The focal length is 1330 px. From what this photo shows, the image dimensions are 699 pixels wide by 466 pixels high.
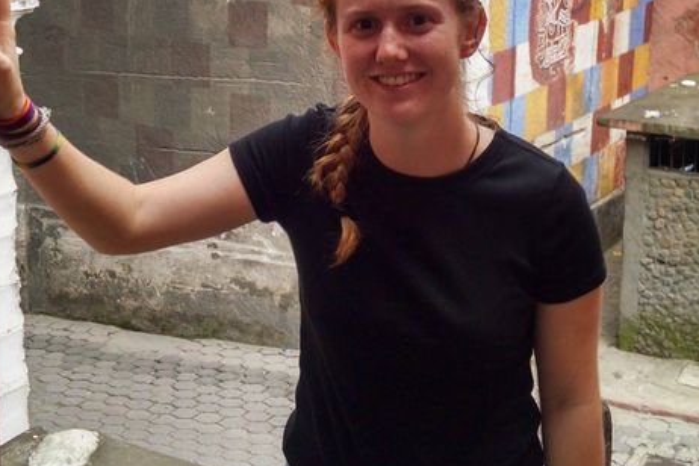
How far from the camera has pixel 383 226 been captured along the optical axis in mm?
2078

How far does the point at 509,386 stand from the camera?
6.94 ft

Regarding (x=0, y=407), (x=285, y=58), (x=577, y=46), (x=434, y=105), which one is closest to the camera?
(x=434, y=105)

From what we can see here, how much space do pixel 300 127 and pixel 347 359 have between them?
40 cm

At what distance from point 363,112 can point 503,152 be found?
0.24 metres

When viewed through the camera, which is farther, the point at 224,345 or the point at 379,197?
the point at 224,345

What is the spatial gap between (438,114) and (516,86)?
5888 millimetres

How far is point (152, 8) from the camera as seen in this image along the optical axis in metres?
7.30

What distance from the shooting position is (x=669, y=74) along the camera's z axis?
10.3 m

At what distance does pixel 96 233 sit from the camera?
2.07 m

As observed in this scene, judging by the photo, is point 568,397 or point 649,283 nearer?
point 568,397

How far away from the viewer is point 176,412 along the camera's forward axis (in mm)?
6666

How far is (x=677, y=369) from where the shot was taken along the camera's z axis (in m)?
7.43

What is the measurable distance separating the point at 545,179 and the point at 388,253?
27 centimetres

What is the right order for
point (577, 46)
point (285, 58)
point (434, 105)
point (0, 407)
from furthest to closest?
point (577, 46)
point (285, 58)
point (0, 407)
point (434, 105)

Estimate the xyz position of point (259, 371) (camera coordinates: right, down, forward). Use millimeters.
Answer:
(-481, 740, 7155)

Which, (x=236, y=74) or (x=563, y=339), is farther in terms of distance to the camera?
(x=236, y=74)

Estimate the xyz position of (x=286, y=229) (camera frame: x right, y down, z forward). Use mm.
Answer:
(-104, -6, 2213)

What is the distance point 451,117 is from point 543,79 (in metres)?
6.27

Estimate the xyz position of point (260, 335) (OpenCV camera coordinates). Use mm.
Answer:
(-497, 574, 7517)

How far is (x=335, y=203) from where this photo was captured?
2114 mm

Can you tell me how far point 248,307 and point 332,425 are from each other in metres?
5.39

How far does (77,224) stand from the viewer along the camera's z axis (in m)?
2.05
